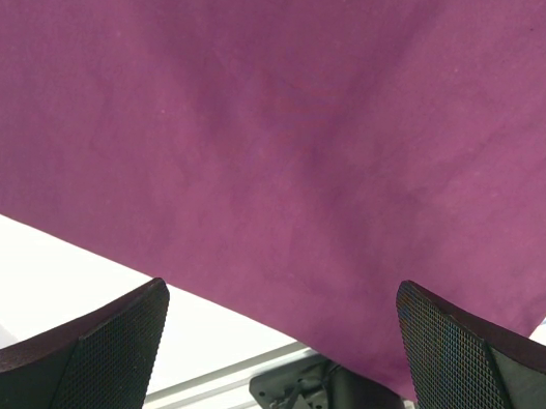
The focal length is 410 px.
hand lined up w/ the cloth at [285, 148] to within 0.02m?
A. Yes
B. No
B

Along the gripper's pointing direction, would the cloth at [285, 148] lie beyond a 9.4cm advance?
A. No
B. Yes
B

